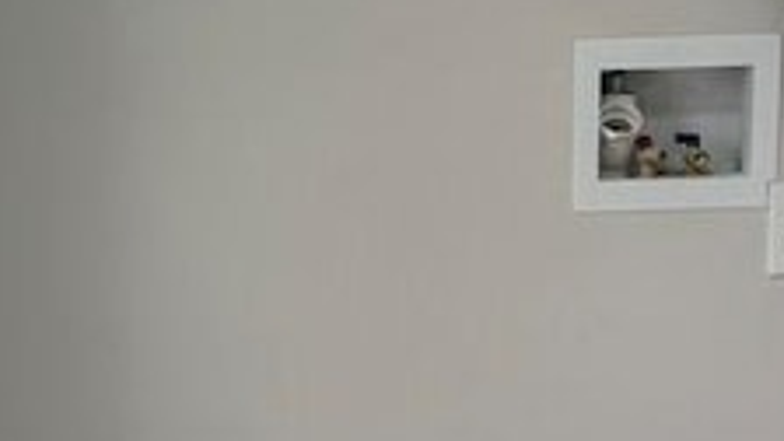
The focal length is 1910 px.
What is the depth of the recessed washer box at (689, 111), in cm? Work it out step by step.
Opposite edges: (572, 122), (780, 122)
Real span ≈ 29.3 cm
Span in pixels = 780 - 572 = 208 px
Depth = focal length × real span / span in pixels = 1910 × 29.3 / 208 = 269.1 cm
